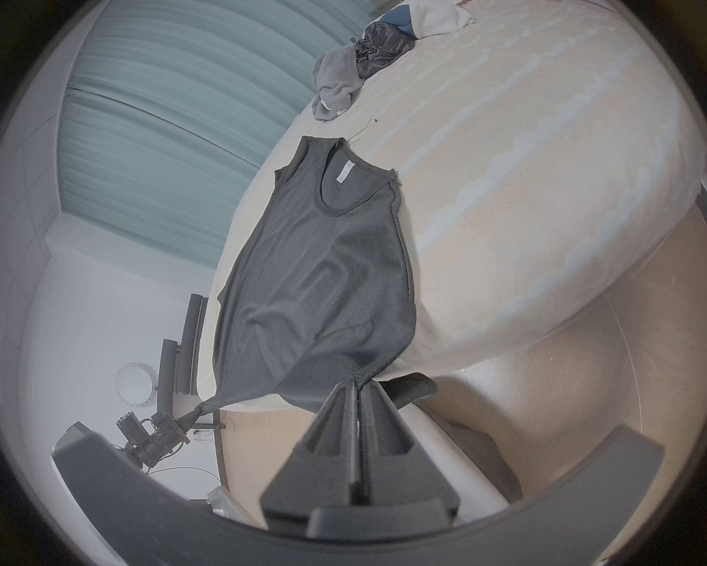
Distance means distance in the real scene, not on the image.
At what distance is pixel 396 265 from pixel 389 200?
0.07 m

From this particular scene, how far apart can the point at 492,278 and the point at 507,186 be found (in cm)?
6.0

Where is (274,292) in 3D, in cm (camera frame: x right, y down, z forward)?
(-11.1, 1.1, 26.1)

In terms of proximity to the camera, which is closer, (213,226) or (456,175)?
(456,175)

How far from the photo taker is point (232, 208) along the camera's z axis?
168.6 cm

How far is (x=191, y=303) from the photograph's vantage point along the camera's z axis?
75.17 inches

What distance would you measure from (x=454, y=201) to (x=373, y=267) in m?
0.08

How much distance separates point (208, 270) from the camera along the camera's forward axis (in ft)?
7.55

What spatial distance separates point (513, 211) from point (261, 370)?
1.031 feet

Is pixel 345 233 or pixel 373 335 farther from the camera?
pixel 345 233

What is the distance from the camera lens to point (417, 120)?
166 millimetres

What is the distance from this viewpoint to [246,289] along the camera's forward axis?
37.7 cm

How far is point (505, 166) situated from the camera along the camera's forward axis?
0.09 m

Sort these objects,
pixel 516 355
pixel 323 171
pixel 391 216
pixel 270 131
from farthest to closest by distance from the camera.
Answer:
pixel 270 131 → pixel 516 355 → pixel 323 171 → pixel 391 216

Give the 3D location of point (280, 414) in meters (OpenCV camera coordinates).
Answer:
(-0.406, 0.736, 0.909)

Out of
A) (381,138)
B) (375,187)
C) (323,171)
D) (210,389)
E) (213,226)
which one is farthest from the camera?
(213,226)

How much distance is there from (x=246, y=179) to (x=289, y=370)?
1883 mm

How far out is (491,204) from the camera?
9.8 cm

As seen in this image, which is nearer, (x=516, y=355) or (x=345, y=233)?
(x=345, y=233)

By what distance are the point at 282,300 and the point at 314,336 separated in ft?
0.29

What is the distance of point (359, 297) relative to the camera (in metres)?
0.15

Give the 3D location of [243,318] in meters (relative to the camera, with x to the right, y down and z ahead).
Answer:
(-0.207, 0.065, 0.329)

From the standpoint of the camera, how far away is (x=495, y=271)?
9.6 cm
